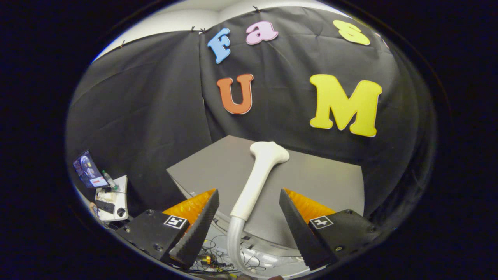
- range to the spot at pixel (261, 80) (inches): 25.5
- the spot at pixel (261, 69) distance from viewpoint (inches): 23.8
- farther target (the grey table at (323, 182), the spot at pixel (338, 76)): spot at pixel (338, 76)
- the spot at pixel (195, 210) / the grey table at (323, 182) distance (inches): 11.2
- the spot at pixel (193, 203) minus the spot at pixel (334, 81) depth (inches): -13.0
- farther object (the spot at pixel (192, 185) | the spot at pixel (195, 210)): spot at pixel (192, 185)
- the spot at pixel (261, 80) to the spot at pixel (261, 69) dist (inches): 3.1
